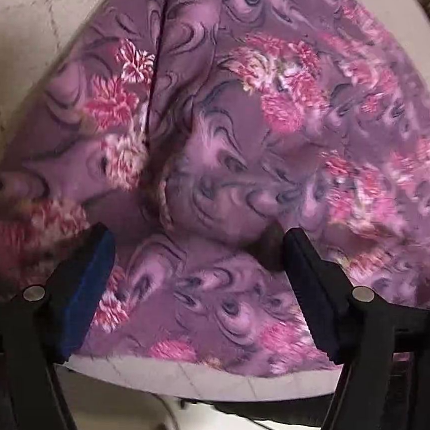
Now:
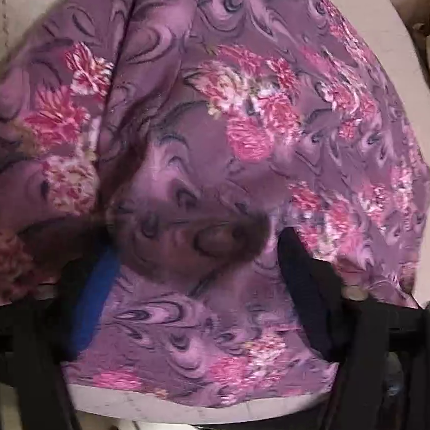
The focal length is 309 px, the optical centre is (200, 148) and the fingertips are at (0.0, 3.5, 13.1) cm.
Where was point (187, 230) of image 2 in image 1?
[239, 191]
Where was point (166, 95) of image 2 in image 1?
[204, 79]
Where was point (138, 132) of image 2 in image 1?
[183, 109]
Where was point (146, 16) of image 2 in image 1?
[178, 13]
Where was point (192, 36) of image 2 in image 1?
[220, 28]
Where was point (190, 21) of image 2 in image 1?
[217, 15]
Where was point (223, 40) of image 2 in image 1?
[248, 29]
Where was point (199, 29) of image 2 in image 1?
[226, 22]
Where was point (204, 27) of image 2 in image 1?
[230, 19]
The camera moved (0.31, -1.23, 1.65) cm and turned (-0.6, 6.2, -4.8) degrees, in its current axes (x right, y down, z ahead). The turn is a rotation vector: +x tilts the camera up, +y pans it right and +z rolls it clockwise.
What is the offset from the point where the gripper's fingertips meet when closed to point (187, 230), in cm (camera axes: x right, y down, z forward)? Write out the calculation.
Match in image 1: (239, 191)
Lens distortion: small
With the camera's turn undone = (239, 191) rotated by (0.6, -6.2, 4.8) degrees = (202, 189)
Shift in y = 189 - 230 = -41 px
Pixels from centre = 189 - 148 = 41 px
Depth = (focal length · move down - pixels from centre · move ahead) / shift = (309 · (-1.23) - 41 · 1.65) / (-41) = (-380.07 - 67.65) / (-41) = -447.72 / (-41) = 10.9 cm
Right of the camera = (x - centre x) · depth / focal length = (187 - 200) · 10.9 / 309 = -0.5 cm
Down from the camera = (y - centre y) · depth / focal length = (230 - 148) · 10.9 / 309 = 2.9 cm
Offset = (right, down, depth) - fingertips = (-0.5, 2.9, 10.9) - (0.0, 3.5, 13.1) = (-0.5, -0.6, -2.2) cm
Between the fingers? maybe
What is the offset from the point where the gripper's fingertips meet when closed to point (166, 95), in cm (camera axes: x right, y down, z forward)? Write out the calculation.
Match in image 1: (204, 79)
Lens distortion: too large to triangulate
Depth by eye ≈ 11.9 cm
Right of the camera = (x - centre x) · depth / focal length = (166 - 200) · 11.9 / 309 = -1.3 cm
Down from the camera = (y - centre y) · depth / focal length = (95 - 148) · 11.9 / 309 = -2.0 cm
Offset = (right, down, depth) - fingertips = (-1.3, -2.0, 11.9) - (0.0, 3.5, 13.1) = (-1.3, -5.5, -1.2) cm
Between the fingers? no
